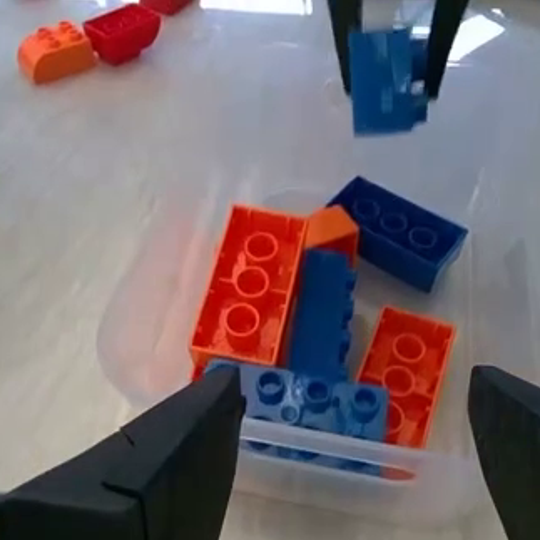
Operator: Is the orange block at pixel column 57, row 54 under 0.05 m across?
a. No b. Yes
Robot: b. Yes
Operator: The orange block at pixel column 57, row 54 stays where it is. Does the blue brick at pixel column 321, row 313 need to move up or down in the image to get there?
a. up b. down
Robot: a. up
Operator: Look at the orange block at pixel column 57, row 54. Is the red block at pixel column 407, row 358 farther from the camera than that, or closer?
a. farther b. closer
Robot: b. closer
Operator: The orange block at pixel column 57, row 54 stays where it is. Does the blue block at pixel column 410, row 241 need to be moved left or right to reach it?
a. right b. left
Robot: b. left
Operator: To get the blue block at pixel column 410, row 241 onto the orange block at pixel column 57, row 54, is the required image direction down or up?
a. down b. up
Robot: b. up
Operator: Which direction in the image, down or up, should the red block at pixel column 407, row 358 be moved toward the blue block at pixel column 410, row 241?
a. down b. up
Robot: b. up
